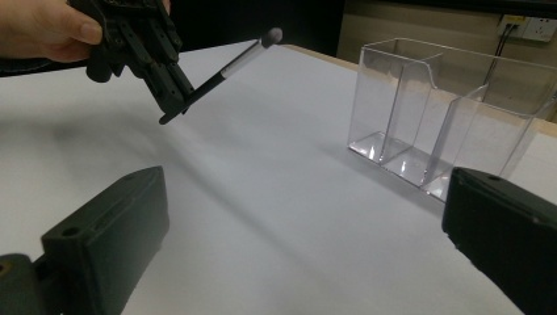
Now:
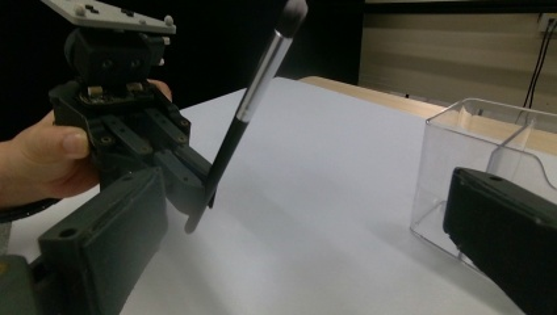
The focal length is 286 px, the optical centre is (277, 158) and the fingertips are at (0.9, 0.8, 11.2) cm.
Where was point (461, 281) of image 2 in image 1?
[377, 178]
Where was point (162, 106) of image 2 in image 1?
[161, 19]
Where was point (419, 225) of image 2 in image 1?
[354, 144]
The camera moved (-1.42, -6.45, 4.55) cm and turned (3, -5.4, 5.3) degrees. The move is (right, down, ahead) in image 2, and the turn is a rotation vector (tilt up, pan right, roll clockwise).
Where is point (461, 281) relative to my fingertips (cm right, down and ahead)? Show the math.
Match in image 1: (377, 178)
Lens distortion: small
With the camera's turn undone = (377, 178) rotated by (-3, 5.4, -5.3) degrees = (411, 183)
Shift in y = 183 - 281 = -98 px
Pixels from centre = 183 - 158 = 25 px
Depth = (focal length * move down - pixels from centre * move ahead) / shift = (286 * (-6.45) - 25 * 4.55) / (-98) = (-1844.7 - 113.75) / (-98) = -1958.45 / (-98) = 20.0 cm
Right of the camera ≈ 13.1 cm
Down from the camera ≈ 8.7 cm
From the fingertips = (right, down, depth) - fingertips = (13.1, 8.7, 20.0) - (0.9, 0.8, 11.2) = (12.2, 7.9, 8.8) cm
Between the fingers? no
